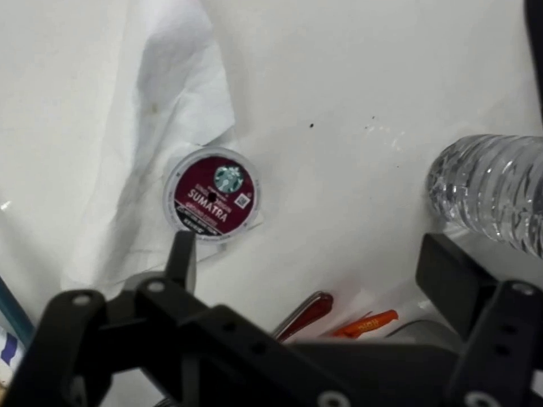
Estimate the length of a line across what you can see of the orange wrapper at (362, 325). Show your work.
Real size ≈ 4.0 cm
Endpoints: (339, 336), (395, 312)
Size in pixels = sqrt((395 - 339)^2 + (336 - 312)^2) = 61 px
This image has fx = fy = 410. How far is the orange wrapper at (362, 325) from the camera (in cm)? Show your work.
Distance from the camera = focal length * real size / size in pixels = 410 * 4.0 / 61 = 26.9 cm
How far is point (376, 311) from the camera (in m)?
0.31
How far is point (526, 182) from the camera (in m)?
0.22
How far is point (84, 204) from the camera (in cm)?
23.3
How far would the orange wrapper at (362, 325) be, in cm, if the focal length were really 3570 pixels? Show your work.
Distance from the camera = focal length * real size / size in pixels = 3570 * 4.0 / 61 = 234.1 cm
